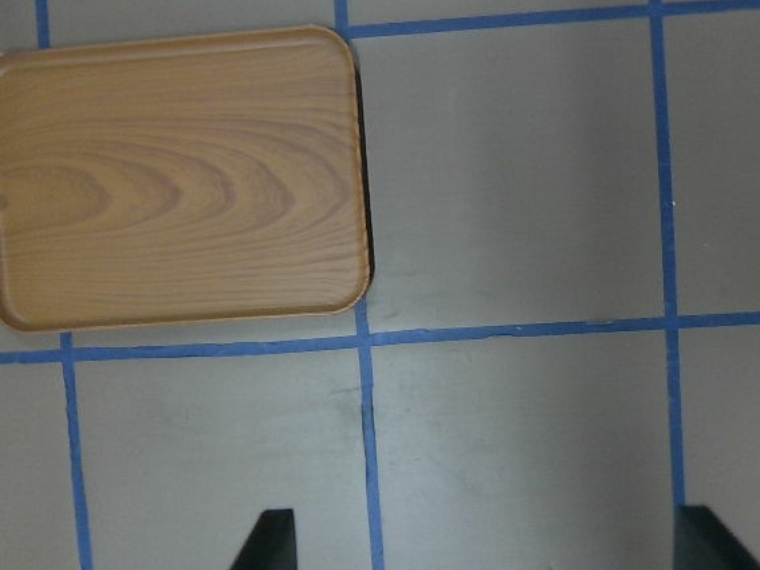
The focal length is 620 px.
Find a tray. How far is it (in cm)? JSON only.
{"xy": [182, 179], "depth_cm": 49.4}
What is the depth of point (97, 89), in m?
0.493
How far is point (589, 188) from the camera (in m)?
0.484
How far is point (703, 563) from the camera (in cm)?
13.1
